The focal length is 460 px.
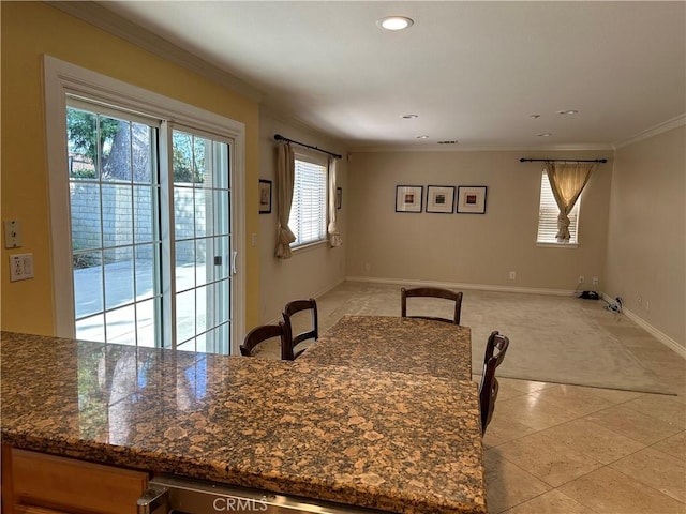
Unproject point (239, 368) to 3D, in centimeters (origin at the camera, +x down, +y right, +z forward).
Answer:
(33, -31, 137)

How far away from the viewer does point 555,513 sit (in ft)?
7.10

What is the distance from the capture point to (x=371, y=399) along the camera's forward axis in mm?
1171

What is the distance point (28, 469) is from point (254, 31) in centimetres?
231

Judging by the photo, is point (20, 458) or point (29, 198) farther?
point (29, 198)

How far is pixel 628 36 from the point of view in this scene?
8.23ft

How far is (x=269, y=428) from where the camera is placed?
1.01 meters

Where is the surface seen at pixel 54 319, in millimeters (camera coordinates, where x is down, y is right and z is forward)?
(287, -1321, 2121)

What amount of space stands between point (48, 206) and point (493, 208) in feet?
21.9

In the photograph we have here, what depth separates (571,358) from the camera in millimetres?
4383

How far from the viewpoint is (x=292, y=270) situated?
576 centimetres

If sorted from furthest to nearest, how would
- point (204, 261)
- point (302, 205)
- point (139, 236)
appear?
point (302, 205), point (204, 261), point (139, 236)

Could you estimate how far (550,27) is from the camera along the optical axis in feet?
7.84

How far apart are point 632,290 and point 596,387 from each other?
2.81 metres

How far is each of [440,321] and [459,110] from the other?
276 centimetres

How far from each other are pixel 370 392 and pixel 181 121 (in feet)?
8.10

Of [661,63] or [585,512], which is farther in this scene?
[661,63]

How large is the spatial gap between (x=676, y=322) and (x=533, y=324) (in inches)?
56.0

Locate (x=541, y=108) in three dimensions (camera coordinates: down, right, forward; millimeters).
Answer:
(-1404, 1880, 4387)

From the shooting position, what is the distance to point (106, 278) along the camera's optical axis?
2.56 metres

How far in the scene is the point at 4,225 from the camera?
1893 millimetres

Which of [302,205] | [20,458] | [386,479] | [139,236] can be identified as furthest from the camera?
[302,205]

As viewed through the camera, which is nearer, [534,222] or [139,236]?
[139,236]
